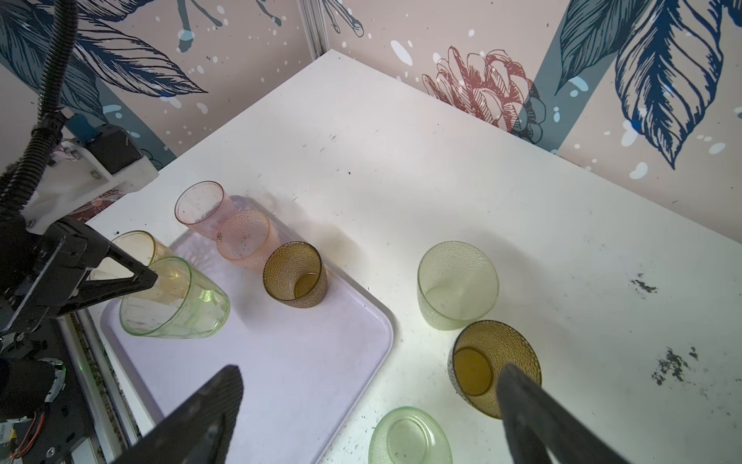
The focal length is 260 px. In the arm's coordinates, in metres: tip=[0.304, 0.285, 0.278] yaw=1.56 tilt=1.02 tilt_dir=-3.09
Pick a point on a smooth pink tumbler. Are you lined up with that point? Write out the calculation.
Smooth pink tumbler: pixel (205, 207)
Spot straight below the gripper: (390, 391)
Error right in the image: about -0.296 m
Error up in the image: about 0.250 m
Image right, in the arm's axes = (cos(yaw), sin(yaw)) = (cos(1.56), sin(1.56)) = (0.011, 1.000)
Image up, in the arm's axes = (-sin(yaw), cos(yaw)) = (-1.000, 0.011)
Move = error right * image right + error up * image up = -0.296 * (0.011, 1.000) + 0.250 * (-1.000, 0.011) = (-0.253, -0.293) m
Target = tip + move = (0.304, 0.285) + (-0.253, -0.293) = (0.051, -0.008) m
Distance to move = sqrt((-0.253)^2 + (-0.293)^2) = 0.387 m
Lined up (within 0.02 m)? 0.387 >= 0.02, so no
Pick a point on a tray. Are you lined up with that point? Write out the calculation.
Tray: pixel (307, 356)
Spot straight below the gripper: (390, 391)
Error right in the image: about -0.107 m
Error up in the image: about 0.038 m
Image right, in the arm's axes = (cos(yaw), sin(yaw)) = (cos(1.56), sin(1.56)) = (0.011, 1.000)
Image up, in the arm's axes = (-sin(yaw), cos(yaw)) = (-1.000, 0.011)
Move = error right * image right + error up * image up = -0.107 * (0.011, 1.000) + 0.038 * (-1.000, 0.011) = (-0.039, -0.107) m
Target = tip + move = (0.304, 0.285) + (-0.039, -0.107) = (0.265, 0.178) m
Distance to move = sqrt((-0.039)^2 + (-0.107)^2) = 0.114 m
Lined up (within 0.02 m)? 0.114 >= 0.02, so no
